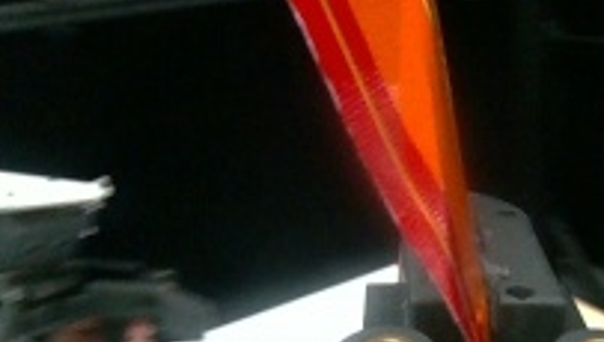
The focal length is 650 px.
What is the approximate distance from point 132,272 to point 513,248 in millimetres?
354

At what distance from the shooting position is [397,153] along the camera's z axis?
7.5 centimetres

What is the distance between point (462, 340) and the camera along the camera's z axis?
7.8cm

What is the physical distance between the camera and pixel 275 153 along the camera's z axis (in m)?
1.44

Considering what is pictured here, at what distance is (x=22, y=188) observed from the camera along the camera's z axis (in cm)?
39.4

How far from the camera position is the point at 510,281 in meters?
0.08

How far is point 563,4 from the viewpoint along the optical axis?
1.54 meters

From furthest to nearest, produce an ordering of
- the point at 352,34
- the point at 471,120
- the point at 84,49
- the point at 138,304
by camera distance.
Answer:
the point at 471,120 > the point at 84,49 > the point at 138,304 > the point at 352,34

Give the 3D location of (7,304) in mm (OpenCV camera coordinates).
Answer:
(-151, 71, 356)

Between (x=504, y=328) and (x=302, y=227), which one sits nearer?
(x=504, y=328)

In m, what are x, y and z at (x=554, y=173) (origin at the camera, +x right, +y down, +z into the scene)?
(0.690, 0.006, 1.693)

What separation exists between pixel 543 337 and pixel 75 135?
1283mm

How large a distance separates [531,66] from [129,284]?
1.41 metres

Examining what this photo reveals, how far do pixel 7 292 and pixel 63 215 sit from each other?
56mm

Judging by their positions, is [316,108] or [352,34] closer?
[352,34]

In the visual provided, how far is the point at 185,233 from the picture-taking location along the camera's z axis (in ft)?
4.60

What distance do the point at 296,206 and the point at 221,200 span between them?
0.18m

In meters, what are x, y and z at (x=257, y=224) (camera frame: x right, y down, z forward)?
(-0.094, 0.121, 1.465)

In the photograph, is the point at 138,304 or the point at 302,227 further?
the point at 302,227

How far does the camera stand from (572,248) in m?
1.67

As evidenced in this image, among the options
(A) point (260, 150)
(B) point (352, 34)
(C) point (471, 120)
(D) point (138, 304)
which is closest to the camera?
(B) point (352, 34)

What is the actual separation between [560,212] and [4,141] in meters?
1.35

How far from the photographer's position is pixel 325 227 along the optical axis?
154.2 cm
